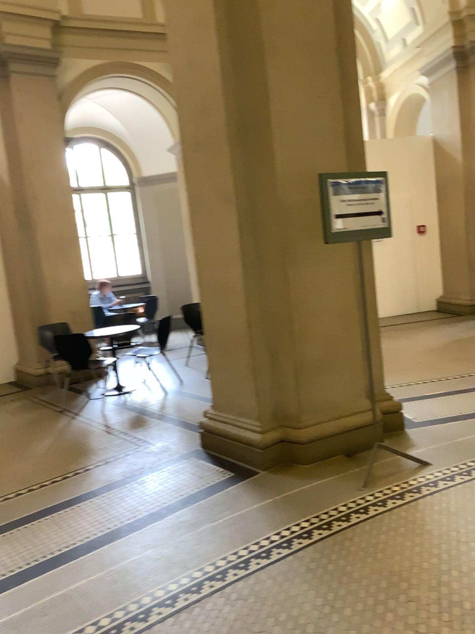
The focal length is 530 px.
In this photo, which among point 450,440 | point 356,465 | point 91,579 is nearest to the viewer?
point 91,579

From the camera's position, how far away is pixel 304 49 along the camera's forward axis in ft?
11.2

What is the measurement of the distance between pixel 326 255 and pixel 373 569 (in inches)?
78.6

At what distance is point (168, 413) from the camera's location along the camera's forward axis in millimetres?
4883

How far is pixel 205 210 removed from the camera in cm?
360

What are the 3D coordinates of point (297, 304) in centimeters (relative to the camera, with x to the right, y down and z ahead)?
(39, -7, 352)

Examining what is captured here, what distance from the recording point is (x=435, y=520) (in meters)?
2.60

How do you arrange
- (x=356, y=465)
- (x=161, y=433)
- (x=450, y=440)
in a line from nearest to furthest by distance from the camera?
(x=356, y=465)
(x=450, y=440)
(x=161, y=433)

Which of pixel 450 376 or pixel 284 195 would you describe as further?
pixel 450 376

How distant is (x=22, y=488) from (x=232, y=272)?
2.02 meters

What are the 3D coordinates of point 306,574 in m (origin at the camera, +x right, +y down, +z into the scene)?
(0.30, 1.12, 2.29)

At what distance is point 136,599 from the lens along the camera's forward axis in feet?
7.40

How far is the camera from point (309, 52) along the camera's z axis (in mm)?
3424

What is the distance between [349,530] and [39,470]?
2.35 m

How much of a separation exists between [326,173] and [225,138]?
0.71m

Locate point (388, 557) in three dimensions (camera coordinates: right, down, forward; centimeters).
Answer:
(67, 108, 235)

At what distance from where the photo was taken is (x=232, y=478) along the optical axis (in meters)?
3.37

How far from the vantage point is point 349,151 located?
3.73 meters

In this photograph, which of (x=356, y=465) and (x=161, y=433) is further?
(x=161, y=433)

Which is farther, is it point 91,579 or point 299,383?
point 299,383

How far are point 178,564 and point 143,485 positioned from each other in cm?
99

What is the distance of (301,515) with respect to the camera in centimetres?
280

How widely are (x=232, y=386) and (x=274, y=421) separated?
1.23ft
